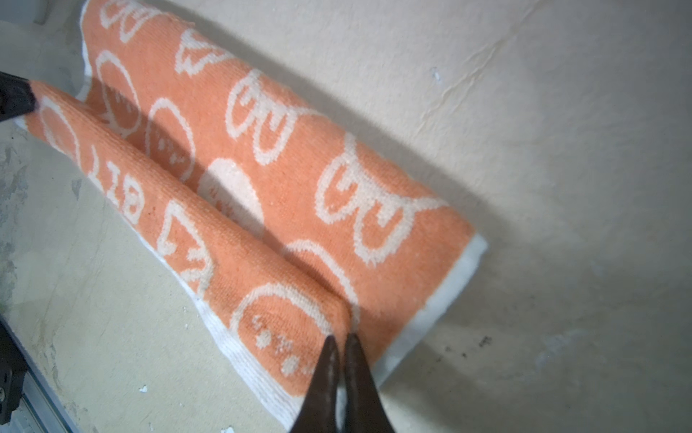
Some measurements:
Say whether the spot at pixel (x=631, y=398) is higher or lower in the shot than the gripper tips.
Lower.
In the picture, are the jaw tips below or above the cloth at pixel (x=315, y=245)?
Below.
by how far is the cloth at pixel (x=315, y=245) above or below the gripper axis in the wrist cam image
31 mm up.
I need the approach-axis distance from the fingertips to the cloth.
23 mm.
